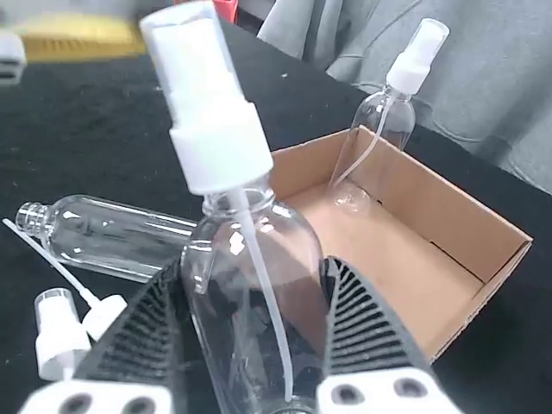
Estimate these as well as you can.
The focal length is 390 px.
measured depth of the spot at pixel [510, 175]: 42.7 centimetres
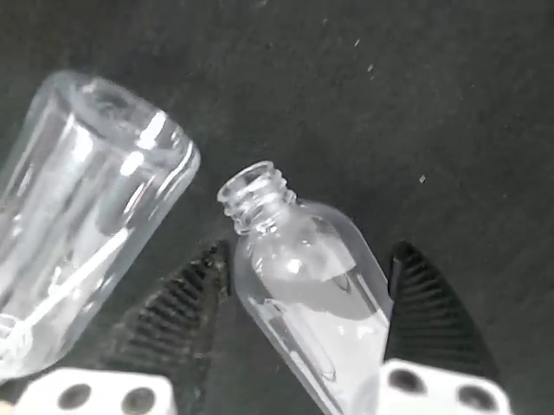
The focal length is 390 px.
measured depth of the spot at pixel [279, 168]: 12.8 centimetres
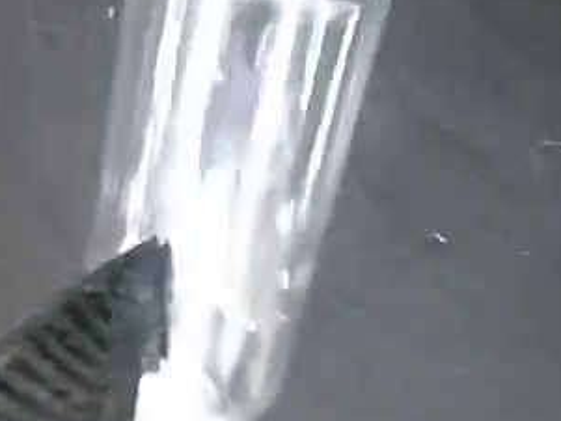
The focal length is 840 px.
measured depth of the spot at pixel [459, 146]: 16.6 centimetres
